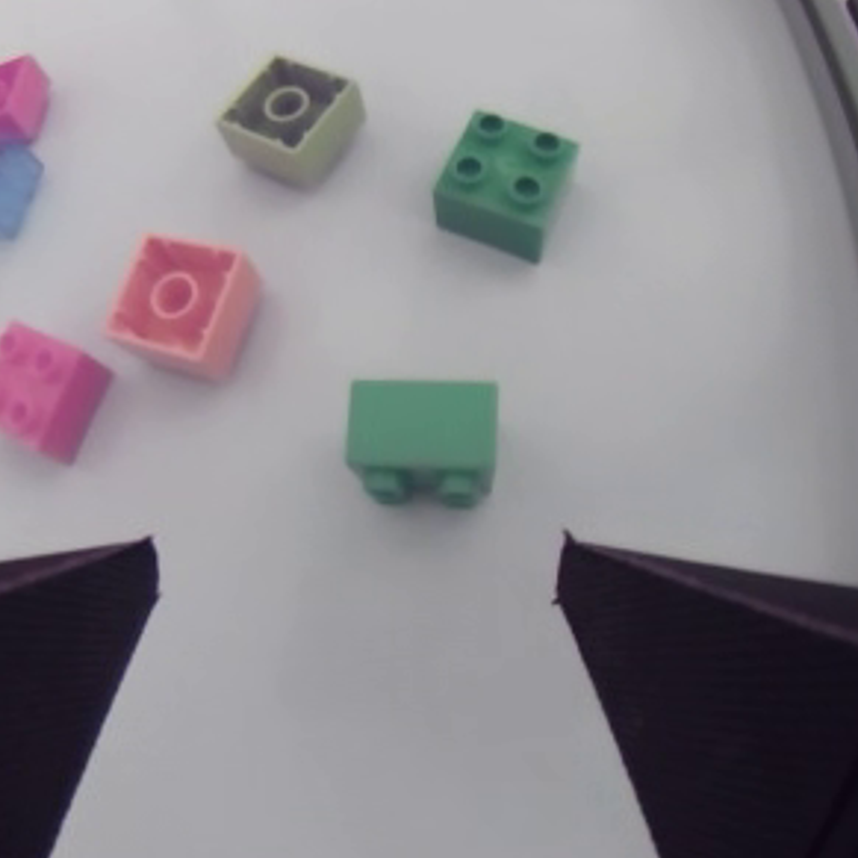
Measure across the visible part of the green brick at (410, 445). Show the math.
Real span ≈ 3.1 cm
Opposite edges: (346, 445), (493, 445)
Span in pixels = 493 - 346 = 147 px
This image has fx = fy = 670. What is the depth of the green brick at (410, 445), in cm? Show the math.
Distance from the camera = focal length × real span / span in pixels = 670 × 3.1 / 147 = 14.1 cm
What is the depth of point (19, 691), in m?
0.07
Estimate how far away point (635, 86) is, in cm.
19.2
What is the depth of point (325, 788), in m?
0.15
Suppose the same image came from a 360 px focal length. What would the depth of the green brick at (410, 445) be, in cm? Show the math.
Distance from the camera = focal length × real span / span in pixels = 360 × 3.1 / 147 = 7.6 cm
